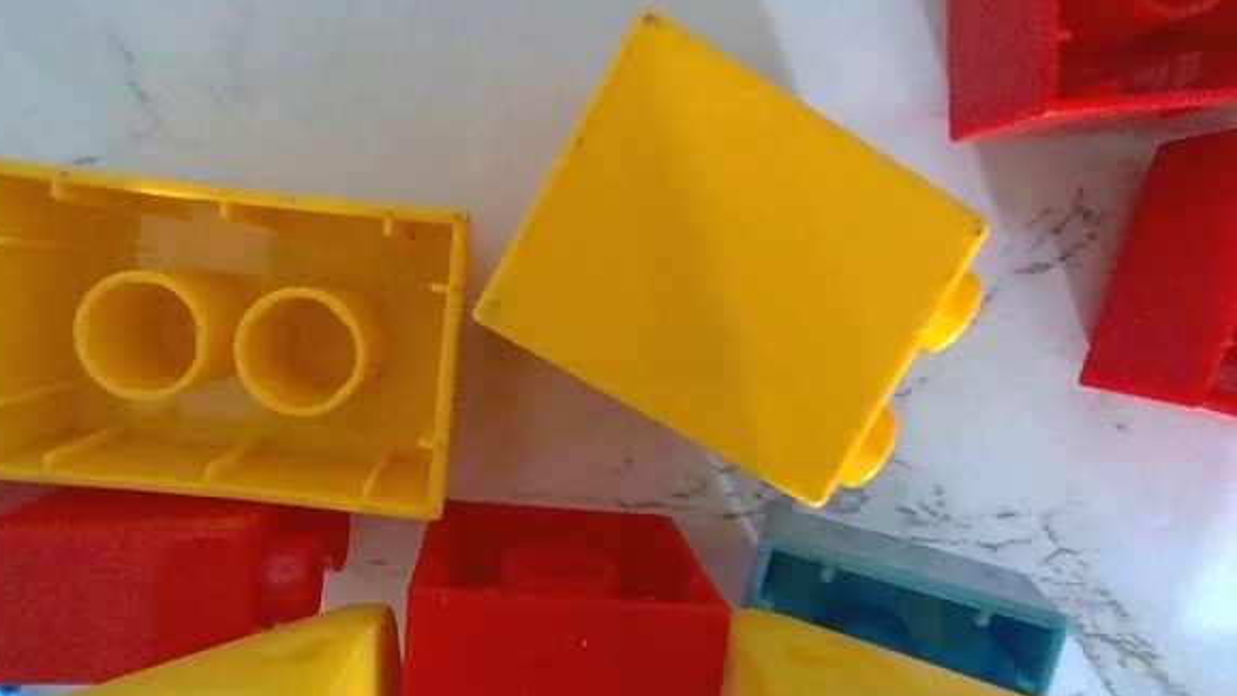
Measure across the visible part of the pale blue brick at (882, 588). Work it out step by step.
Real size ~ 3.5 cm
Edges: (757, 547), (1063, 647)
Apparent size = sqrt((1063 - 757)**2 + (647 - 547)**2) = 322 px
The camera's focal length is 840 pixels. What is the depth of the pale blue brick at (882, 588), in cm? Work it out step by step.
Depth = focal length * real size / apparent size = 840 * 3.5 / 322 = 9.1 cm
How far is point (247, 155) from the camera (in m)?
0.103
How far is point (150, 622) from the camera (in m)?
0.080
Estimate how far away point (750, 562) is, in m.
0.114
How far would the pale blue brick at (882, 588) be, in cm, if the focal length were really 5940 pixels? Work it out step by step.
Depth = focal length * real size / apparent size = 5940 * 3.5 / 322 = 64.6 cm
